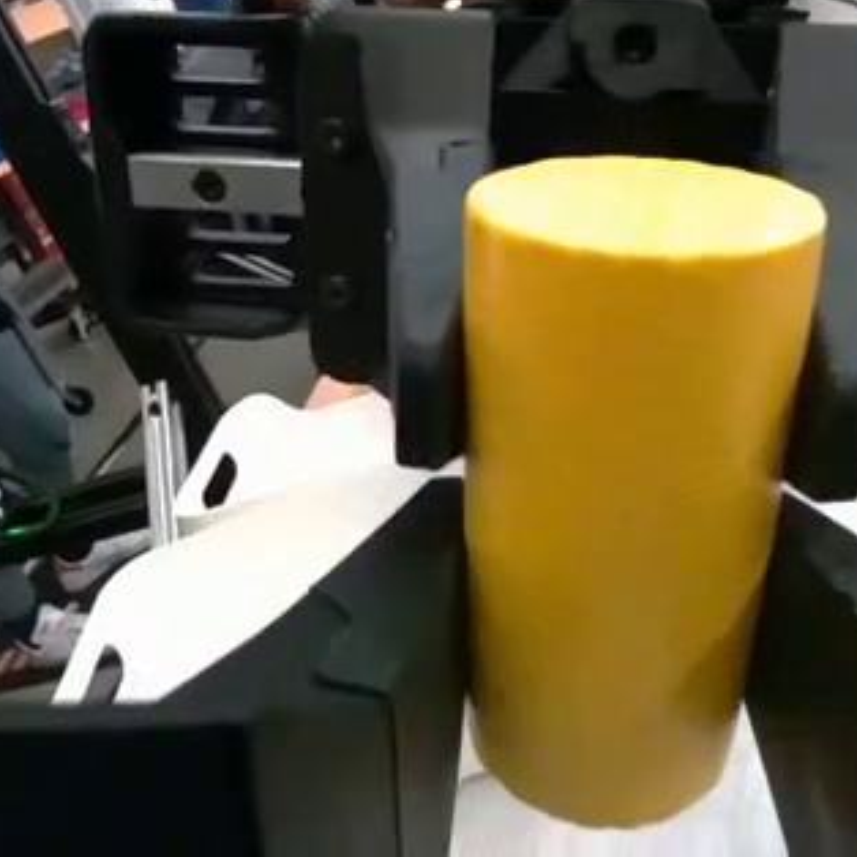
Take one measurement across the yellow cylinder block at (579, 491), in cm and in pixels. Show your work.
Actual size ~ 2.9 cm
Edges: (465, 491), (779, 491)
Size in pixels = 779 - 465 = 314 px
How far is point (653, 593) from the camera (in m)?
0.079
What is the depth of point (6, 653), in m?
2.076
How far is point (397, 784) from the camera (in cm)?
6.1
